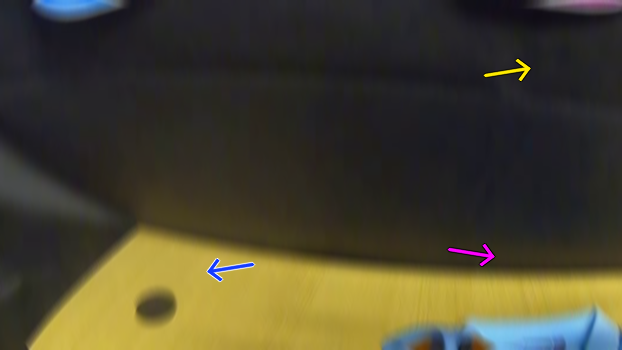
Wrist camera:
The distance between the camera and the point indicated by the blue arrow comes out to 44.0 centimeters.
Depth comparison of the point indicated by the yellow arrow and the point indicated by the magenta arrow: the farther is the point indicated by the magenta arrow.
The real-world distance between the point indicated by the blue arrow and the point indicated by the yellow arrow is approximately 40.7 centimeters.
